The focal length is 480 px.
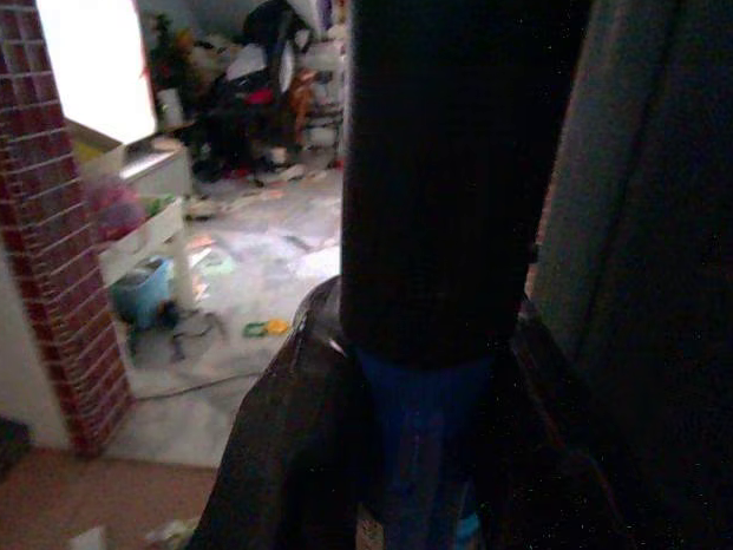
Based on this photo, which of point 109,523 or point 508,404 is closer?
point 508,404

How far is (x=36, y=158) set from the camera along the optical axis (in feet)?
2.688

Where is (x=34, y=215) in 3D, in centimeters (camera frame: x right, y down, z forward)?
(-57.3, -10.3, 82.5)

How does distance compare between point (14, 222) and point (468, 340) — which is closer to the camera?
point (468, 340)

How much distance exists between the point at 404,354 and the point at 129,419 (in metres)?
1.291

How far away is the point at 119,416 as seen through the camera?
1.126m

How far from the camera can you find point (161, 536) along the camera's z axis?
2.912 ft

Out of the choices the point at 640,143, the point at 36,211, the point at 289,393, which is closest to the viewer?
the point at 289,393

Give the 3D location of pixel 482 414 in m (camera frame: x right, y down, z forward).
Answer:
(0.018, 0.021, 0.074)

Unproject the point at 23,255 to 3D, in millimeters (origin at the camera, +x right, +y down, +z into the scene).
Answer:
(-597, -34, 832)

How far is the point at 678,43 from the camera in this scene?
610 millimetres

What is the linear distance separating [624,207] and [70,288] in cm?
98.9

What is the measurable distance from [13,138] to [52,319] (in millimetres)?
324

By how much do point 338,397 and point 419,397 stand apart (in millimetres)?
13

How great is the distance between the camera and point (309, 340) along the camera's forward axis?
0.066m

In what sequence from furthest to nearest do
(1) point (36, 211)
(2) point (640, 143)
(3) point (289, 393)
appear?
1. (1) point (36, 211)
2. (2) point (640, 143)
3. (3) point (289, 393)

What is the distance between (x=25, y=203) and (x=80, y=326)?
0.277m

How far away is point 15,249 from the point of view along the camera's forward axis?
0.828m

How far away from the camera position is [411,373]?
2.63 inches

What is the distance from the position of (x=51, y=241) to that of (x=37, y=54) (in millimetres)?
319

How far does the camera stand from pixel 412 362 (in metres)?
0.066

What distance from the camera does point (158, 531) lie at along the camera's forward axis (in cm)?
90.4

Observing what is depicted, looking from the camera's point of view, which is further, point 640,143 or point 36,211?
point 36,211
